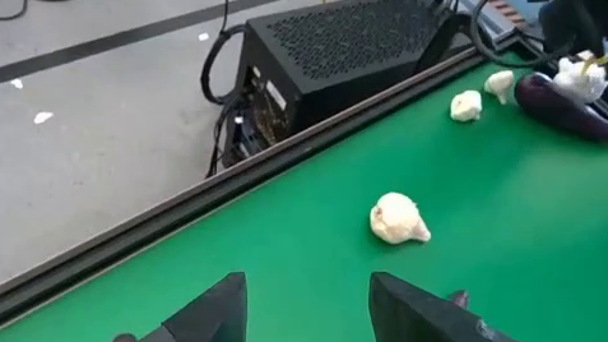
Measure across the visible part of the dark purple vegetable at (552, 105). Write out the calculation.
Physical size ≈ 13.7 cm
Edges: (517, 82), (604, 139)
Apparent size = √((604 - 517)² + (139 - 82)²) = 104 px
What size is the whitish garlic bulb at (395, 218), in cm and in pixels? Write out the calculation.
Physical size ≈ 4.6 cm
Edges: (370, 218), (421, 218)
Apparent size = 421 - 370 = 51 px
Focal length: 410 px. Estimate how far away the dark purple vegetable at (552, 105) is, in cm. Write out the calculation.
Distance from the camera = focal length × physical size / apparent size = 410 × 13.7 / 104 = 54.0 cm
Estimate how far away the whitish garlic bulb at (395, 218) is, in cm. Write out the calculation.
Distance from the camera = focal length × physical size / apparent size = 410 × 4.6 / 51 = 37.0 cm
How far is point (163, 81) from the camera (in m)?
1.557
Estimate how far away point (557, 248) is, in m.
0.435
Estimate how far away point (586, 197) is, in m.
0.482
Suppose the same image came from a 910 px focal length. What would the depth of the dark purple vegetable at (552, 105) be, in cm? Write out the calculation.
Distance from the camera = focal length × physical size / apparent size = 910 × 13.7 / 104 = 119.9 cm
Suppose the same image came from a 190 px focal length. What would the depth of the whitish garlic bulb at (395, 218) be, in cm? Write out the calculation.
Distance from the camera = focal length × physical size / apparent size = 190 × 4.6 / 51 = 17.1 cm
